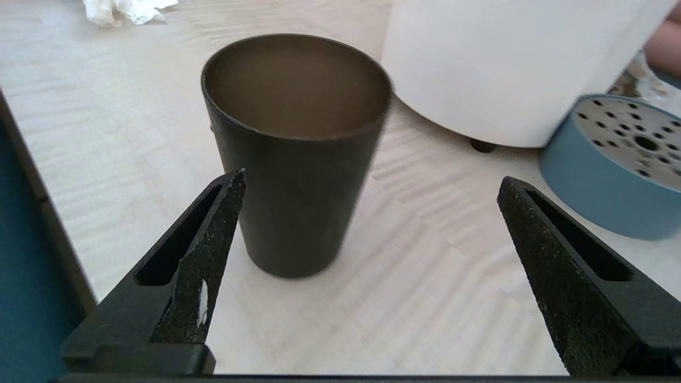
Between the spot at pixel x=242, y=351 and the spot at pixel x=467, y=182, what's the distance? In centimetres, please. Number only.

21.4

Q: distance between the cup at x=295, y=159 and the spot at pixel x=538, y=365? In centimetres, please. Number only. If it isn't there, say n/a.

17.6

